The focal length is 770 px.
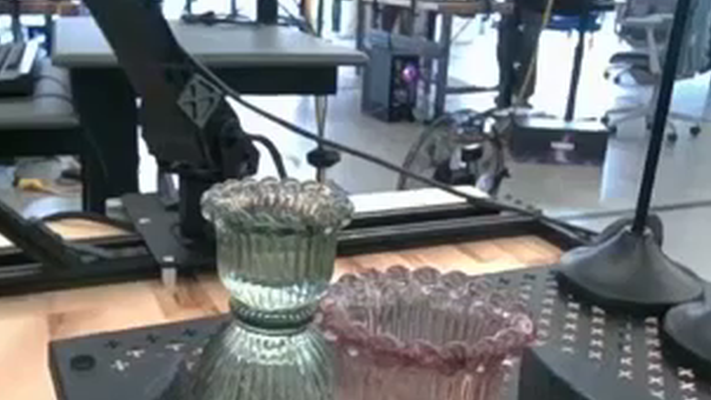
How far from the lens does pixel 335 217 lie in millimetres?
203

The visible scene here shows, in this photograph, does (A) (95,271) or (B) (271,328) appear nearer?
(B) (271,328)

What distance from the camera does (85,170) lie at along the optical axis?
1084 mm

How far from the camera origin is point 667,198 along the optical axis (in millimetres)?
4160

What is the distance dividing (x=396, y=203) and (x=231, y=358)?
2.361ft

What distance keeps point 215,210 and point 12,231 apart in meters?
0.513

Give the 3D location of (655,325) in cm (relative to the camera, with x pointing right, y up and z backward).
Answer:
(13.5, -5.8, -35.6)

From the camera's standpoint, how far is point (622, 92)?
5810mm

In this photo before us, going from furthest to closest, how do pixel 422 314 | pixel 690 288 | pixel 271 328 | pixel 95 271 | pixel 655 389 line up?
pixel 95 271 → pixel 690 288 → pixel 655 389 → pixel 271 328 → pixel 422 314

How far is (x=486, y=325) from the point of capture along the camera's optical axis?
0.140m

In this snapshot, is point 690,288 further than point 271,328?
Yes

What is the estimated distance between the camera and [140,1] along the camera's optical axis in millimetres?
564

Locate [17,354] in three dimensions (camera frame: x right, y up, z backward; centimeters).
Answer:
(-25.9, -11.8, -55.5)

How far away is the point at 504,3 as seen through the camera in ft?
17.012

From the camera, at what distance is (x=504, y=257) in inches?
31.96

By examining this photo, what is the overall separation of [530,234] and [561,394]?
805mm

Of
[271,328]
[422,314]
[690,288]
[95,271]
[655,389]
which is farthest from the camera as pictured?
[95,271]

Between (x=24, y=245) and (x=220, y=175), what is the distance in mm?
184

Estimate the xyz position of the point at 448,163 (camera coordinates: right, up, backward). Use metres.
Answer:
(0.368, 0.143, -3.182)

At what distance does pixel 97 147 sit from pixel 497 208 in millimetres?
565

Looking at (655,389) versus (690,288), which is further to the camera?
(690,288)

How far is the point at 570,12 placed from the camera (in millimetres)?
5180

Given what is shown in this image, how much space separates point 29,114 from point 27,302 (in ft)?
1.611
